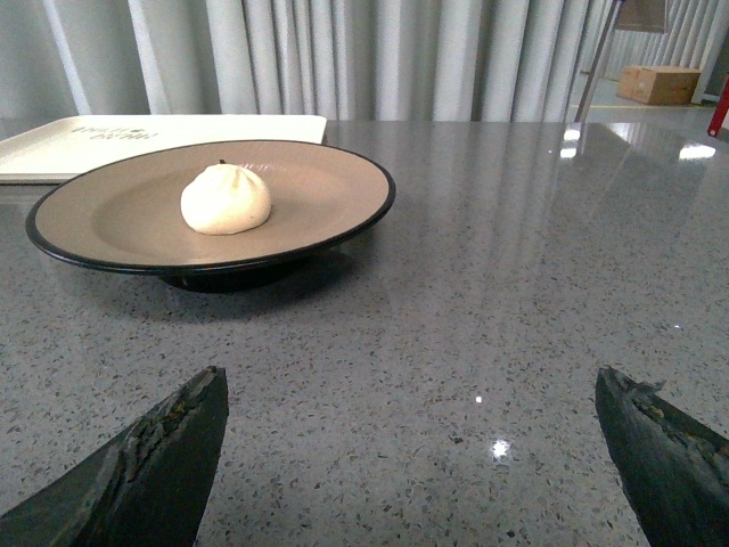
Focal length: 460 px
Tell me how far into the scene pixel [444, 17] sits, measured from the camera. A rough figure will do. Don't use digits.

Sixty-five centimetres.

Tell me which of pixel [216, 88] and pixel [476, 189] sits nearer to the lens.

Pixel [476, 189].

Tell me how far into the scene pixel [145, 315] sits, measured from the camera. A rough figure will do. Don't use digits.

Twenty-six centimetres.

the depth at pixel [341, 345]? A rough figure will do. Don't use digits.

Twenty-four centimetres.

